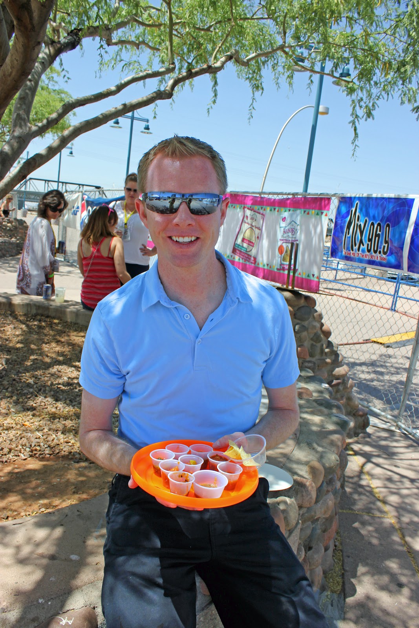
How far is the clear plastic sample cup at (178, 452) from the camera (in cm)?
162.5
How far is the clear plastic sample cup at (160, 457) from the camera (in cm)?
157.0
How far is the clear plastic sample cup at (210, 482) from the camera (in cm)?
147.0
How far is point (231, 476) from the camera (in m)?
1.539
